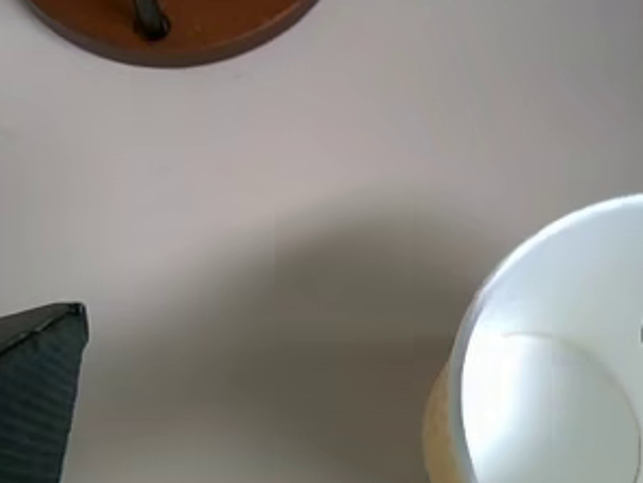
How far does the surface at [289, 22] sit from the surface at [172, 118]? Use inches.

1.7

Of the surface at [613, 37] and the surface at [53, 477], is the latter farther from the camera? True or false?

false

depth of the surface at [172, 118]
Use inches.

9.2

Where along the depth axis is the surface at [289, 22], counting from the camera? Use inches.

9.4

